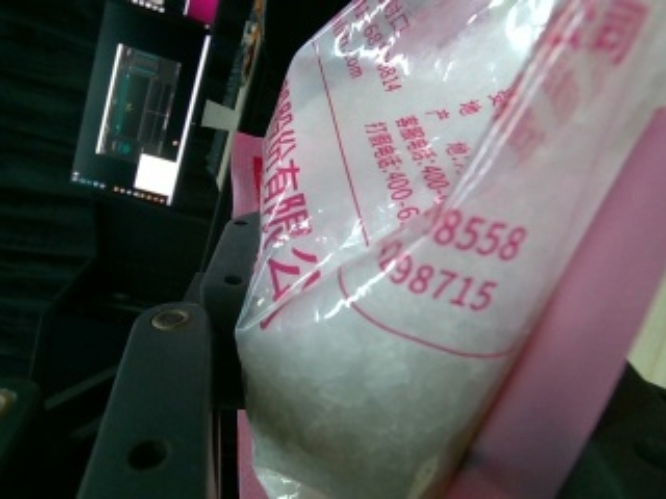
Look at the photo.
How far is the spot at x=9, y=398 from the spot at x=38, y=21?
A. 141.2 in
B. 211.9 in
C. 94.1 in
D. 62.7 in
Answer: C
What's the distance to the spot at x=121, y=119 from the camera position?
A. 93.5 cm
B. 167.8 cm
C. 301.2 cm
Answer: B
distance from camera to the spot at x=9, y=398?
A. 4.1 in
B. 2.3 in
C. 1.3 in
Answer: B
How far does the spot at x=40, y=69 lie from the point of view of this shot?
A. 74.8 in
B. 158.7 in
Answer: A
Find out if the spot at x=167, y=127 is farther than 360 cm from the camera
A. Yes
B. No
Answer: B
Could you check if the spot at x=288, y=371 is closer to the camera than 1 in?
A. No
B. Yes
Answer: A
